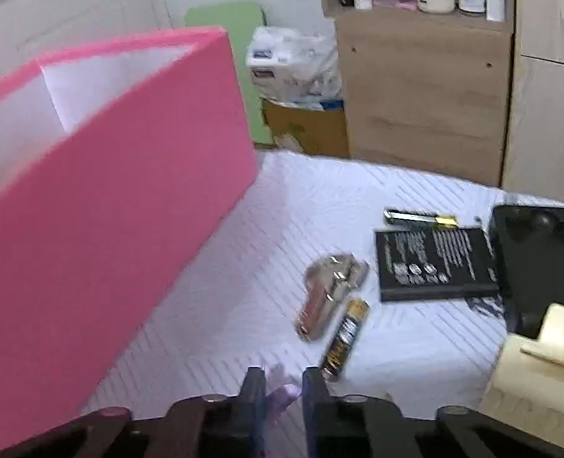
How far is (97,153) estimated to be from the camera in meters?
0.19

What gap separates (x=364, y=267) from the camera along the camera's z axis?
0.24m

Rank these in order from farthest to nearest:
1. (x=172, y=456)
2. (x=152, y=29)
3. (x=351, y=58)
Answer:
(x=152, y=29)
(x=351, y=58)
(x=172, y=456)

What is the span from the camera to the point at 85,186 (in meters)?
0.18

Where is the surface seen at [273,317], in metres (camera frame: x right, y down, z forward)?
(-0.004, 0.044, 0.228)

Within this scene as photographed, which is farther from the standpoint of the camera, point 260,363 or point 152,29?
point 152,29

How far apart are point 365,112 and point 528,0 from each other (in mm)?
571

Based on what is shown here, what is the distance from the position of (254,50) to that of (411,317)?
1.37 m

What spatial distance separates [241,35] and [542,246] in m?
1.65

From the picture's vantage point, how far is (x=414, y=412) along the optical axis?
0.18 meters

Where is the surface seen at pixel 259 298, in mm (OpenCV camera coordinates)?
(-12, 36, 239)

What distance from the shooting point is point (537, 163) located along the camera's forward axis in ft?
3.38

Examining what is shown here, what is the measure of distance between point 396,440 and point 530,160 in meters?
1.16

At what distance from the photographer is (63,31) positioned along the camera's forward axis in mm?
1379

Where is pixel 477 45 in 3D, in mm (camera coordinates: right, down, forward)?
(456, -444, 954)

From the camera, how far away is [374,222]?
273mm

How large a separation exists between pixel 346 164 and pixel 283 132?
1.35 m

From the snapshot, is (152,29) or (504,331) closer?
(504,331)

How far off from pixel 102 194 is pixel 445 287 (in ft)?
0.56

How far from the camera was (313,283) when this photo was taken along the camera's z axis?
236mm

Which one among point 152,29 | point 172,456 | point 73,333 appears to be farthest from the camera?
point 152,29

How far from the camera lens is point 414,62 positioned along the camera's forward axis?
1078 millimetres

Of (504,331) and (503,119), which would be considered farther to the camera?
(503,119)
